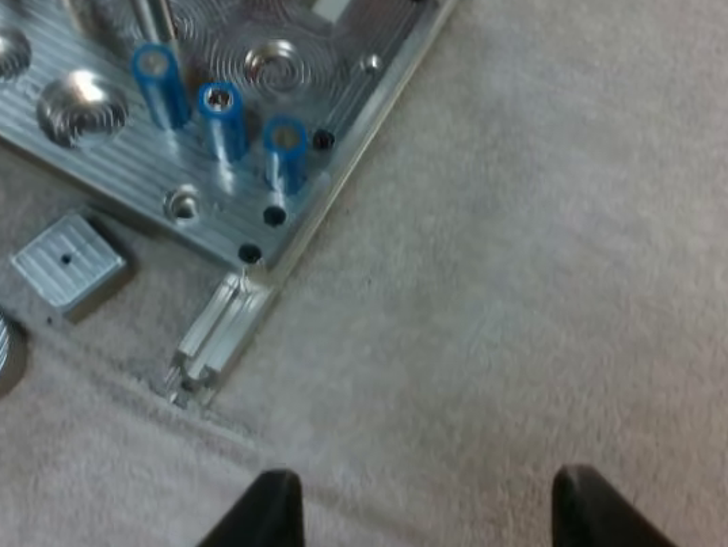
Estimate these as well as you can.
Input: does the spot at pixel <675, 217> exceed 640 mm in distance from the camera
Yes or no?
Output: No
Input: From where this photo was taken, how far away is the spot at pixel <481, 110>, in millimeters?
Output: Somewhere near 477 mm.
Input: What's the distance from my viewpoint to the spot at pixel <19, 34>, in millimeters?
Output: Roughly 398 mm from the viewpoint.
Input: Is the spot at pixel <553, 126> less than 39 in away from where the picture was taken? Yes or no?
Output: Yes
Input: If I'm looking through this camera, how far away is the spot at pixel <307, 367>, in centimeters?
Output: The depth is 42.9 cm.
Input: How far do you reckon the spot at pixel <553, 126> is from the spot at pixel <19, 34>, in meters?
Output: ~0.285 m
